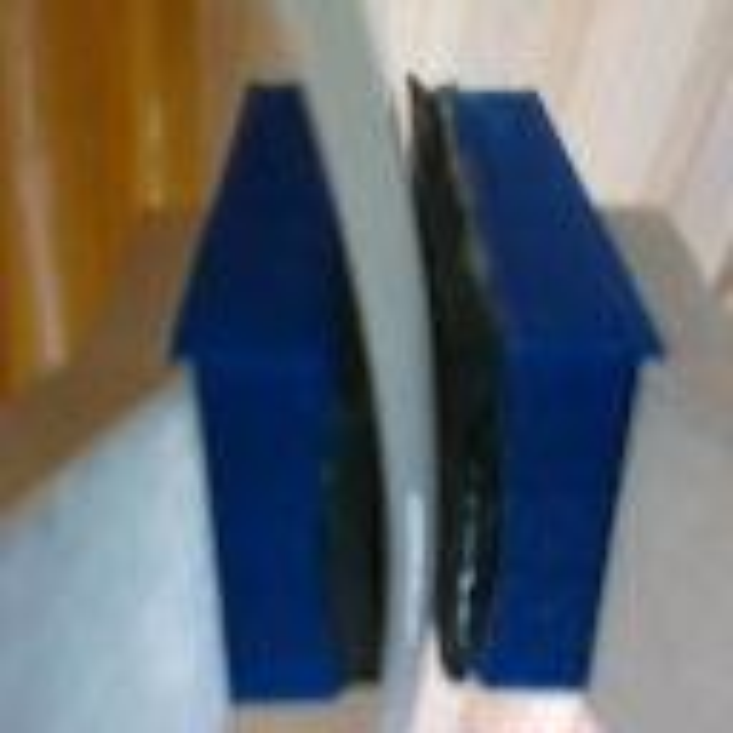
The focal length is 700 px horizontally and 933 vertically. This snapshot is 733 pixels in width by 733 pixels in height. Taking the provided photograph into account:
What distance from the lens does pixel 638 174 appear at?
452 mm

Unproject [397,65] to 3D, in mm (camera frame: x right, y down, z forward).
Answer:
(17, -126, 400)

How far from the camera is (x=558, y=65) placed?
0.418m

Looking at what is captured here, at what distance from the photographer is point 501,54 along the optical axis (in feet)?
1.344

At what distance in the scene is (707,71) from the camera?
43.6 centimetres

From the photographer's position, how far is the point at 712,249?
0.481 metres

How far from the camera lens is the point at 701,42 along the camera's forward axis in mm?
429

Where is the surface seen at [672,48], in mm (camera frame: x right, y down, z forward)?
(183, -141, 427)

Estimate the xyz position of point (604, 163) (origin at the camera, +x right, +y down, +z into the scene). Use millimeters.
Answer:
(148, -94, 445)

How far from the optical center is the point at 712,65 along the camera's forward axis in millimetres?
436

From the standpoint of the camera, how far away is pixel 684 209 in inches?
18.34

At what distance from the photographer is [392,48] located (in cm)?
39.7
